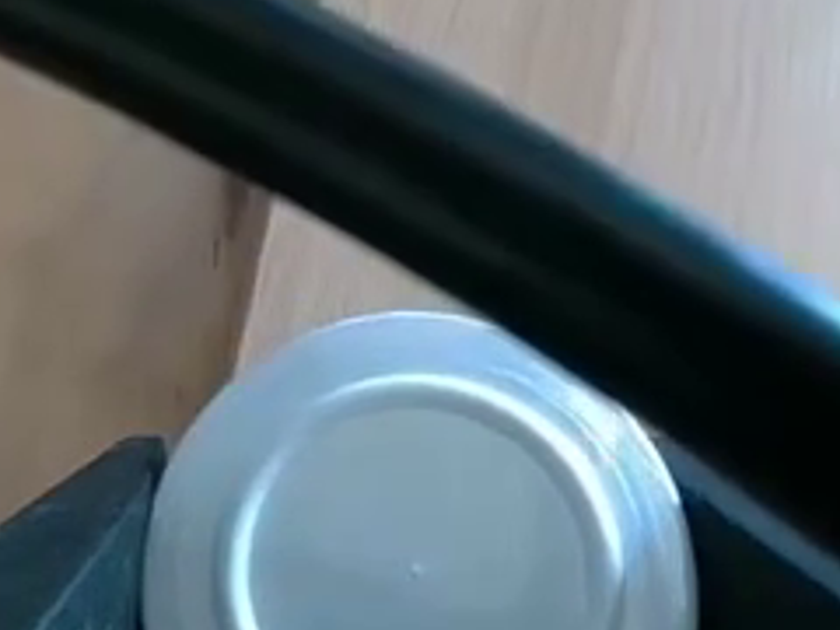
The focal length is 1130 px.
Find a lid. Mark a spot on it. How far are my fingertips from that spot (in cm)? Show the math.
Where the fingertips would meet: pixel (412, 484), depth ≈ 10.9 cm
Lid: pixel (414, 621), depth ≈ 8.6 cm
Ahead = object depth - fingertip depth = 8.6 - 10.9 = -2.3 cm
Right of the fingertips ≈ -0.2 cm
Down from the fingertips ≈ 0.7 cm
Distance = √(ahead² + right² + down²) = √((-2.3)² + (-0.2)² + 0.7²) = 2.4 cm
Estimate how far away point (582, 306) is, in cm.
4.0
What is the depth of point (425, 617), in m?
0.086
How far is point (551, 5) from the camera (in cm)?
23.9
